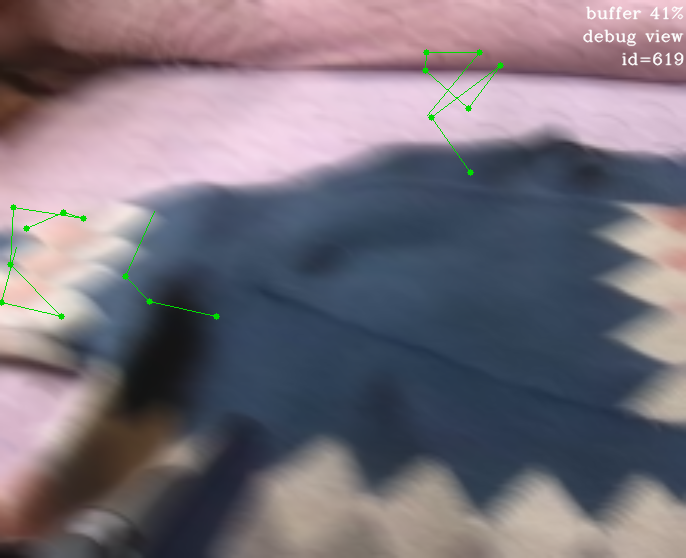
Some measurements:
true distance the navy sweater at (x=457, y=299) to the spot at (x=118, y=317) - 7 inches
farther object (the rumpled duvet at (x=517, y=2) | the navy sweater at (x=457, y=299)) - the rumpled duvet
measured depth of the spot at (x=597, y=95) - 19 inches
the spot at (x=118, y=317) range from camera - 11 inches
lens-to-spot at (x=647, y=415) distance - 7 inches
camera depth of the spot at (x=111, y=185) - 19 inches
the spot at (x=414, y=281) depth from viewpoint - 11 inches
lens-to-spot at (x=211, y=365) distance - 10 inches
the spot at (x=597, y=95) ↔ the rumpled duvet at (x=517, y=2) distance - 6 inches
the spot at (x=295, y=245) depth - 12 inches
